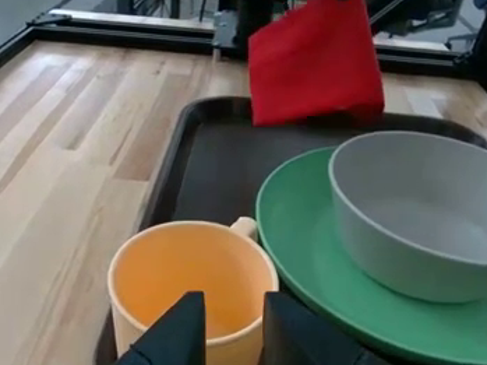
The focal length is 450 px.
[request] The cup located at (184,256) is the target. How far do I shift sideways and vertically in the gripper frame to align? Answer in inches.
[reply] 0.7 in to the left, 1.8 in down
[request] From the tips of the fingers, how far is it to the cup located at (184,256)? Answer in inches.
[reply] ~6.3 in
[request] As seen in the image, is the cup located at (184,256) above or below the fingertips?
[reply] above
